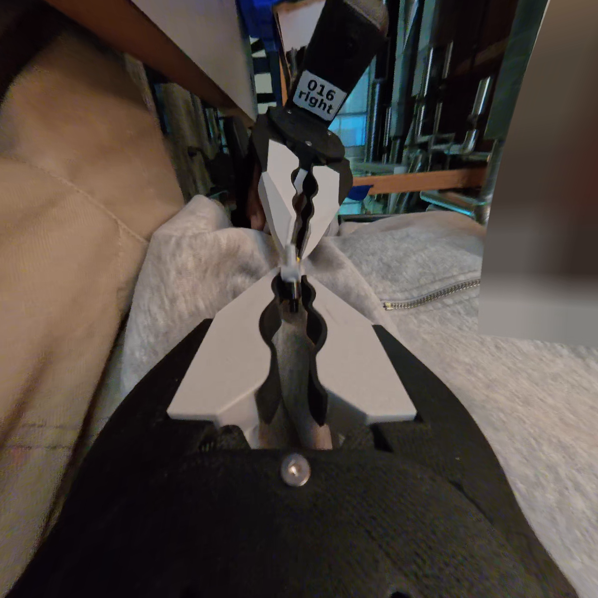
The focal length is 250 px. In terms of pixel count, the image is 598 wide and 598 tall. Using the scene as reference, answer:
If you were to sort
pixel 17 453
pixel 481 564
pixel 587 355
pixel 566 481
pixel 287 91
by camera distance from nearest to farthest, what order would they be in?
1. pixel 481 564
2. pixel 17 453
3. pixel 566 481
4. pixel 587 355
5. pixel 287 91

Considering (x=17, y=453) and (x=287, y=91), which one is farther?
(x=287, y=91)

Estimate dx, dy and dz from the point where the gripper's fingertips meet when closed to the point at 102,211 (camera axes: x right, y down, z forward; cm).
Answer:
(-8.7, -2.4, -4.2)

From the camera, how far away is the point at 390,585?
38 mm

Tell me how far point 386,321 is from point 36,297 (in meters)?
0.16

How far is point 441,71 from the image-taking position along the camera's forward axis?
3.51m

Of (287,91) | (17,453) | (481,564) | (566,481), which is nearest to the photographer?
(481,564)

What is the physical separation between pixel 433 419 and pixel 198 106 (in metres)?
2.92

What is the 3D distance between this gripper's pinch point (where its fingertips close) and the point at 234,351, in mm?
80

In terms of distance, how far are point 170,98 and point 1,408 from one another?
227.6 centimetres

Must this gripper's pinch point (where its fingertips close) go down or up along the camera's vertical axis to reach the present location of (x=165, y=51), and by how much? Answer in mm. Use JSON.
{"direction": "up", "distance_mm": 128}

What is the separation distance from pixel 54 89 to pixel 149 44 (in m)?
0.06

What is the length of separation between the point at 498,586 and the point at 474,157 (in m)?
3.56

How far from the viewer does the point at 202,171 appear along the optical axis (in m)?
2.11

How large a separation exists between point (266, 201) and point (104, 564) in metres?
0.17

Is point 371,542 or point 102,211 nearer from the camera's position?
point 371,542

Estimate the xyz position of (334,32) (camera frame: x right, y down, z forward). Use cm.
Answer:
(2.5, -18.2, 17.1)

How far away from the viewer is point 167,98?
1.67 m

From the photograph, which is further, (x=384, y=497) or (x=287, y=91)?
(x=287, y=91)

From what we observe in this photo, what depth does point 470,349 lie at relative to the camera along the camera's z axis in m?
0.15

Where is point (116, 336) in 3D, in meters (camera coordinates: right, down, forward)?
(-0.078, 0.016, 0.107)

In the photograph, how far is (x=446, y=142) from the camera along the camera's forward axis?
3498 mm

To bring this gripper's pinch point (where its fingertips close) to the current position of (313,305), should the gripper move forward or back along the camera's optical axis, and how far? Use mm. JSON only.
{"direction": "back", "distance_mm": 47}

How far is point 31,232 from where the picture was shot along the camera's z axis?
85 mm

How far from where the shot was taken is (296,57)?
482 mm

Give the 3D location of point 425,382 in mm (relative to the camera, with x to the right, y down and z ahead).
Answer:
(37, 24, 73)

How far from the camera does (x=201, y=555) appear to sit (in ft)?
0.13
